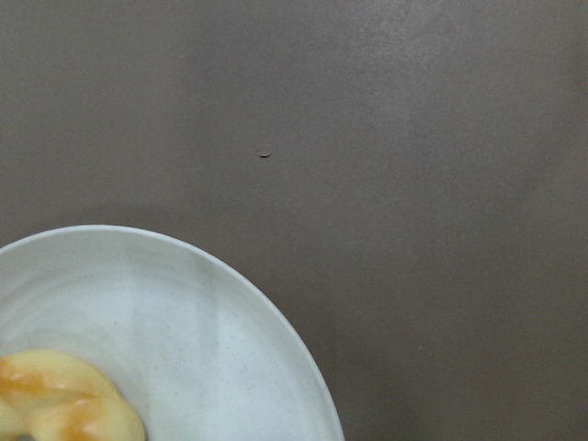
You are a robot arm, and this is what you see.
<question>the depth at pixel (x=473, y=227)?
[1] 18.2 centimetres
[2] 11.3 centimetres</question>
<answer>[1]</answer>
<question>pixel (x=239, y=148) further than 41 centimetres from cam
[1] No
[2] Yes</question>
<answer>[1]</answer>
<question>What's the camera depth reading for pixel (x=237, y=390)?
[1] 8.7 centimetres
[2] 18.2 centimetres</question>
<answer>[2]</answer>
<question>Pixel (x=196, y=38) — depth?
[1] 12.6 centimetres
[2] 20.4 centimetres</question>
<answer>[2]</answer>
<question>Estimate the distance between the camera and pixel (x=445, y=28).
[1] 19.0 centimetres
[2] 12.5 centimetres
[3] 28.9 centimetres</question>
<answer>[1]</answer>
<question>What is the true 3D distance from pixel (x=453, y=343) to pixel (x=445, y=28)?
[1] 13.8 centimetres
[2] 8.4 centimetres</question>
<answer>[1]</answer>
<question>What distance is pixel (x=438, y=25) from the camera at?
[1] 11.4 centimetres
[2] 31.7 centimetres
[3] 19.0 centimetres
[4] 6.9 centimetres</question>
<answer>[3]</answer>
